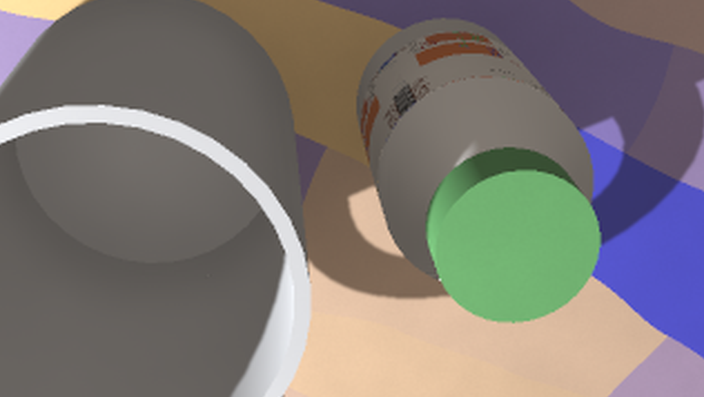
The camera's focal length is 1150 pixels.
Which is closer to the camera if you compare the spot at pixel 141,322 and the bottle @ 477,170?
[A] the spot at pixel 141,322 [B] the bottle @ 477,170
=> B
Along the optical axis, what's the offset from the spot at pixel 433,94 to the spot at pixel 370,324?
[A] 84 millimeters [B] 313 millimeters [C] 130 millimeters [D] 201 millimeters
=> A
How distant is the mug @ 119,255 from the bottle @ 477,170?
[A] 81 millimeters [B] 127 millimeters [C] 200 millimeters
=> B
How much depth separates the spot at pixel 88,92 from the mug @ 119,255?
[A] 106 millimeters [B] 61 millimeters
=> A
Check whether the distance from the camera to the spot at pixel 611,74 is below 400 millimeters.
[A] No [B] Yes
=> B
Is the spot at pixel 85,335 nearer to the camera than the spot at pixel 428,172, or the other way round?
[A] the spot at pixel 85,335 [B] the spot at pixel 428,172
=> B
